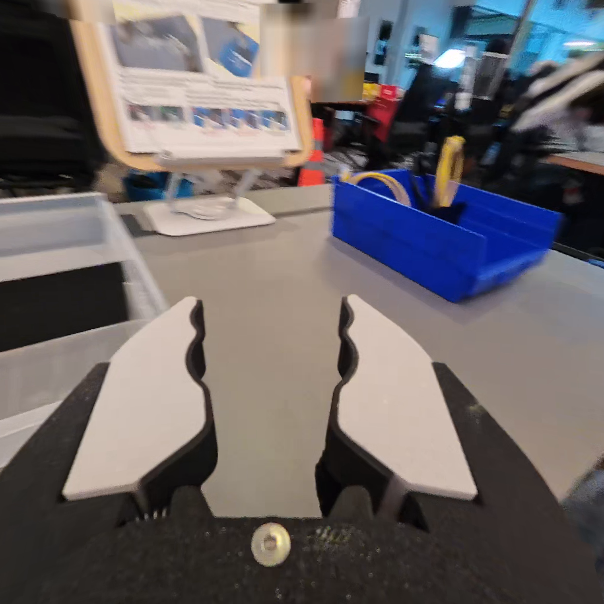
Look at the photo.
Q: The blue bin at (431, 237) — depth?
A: 46.1 centimeters or so.
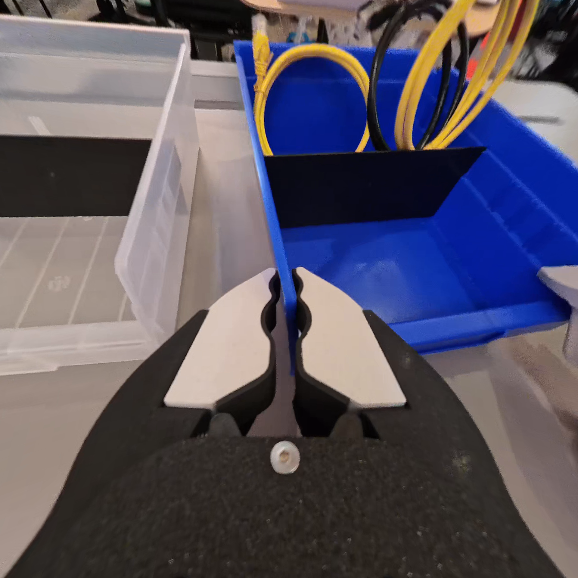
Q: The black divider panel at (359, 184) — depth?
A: 21.7 centimeters or so.
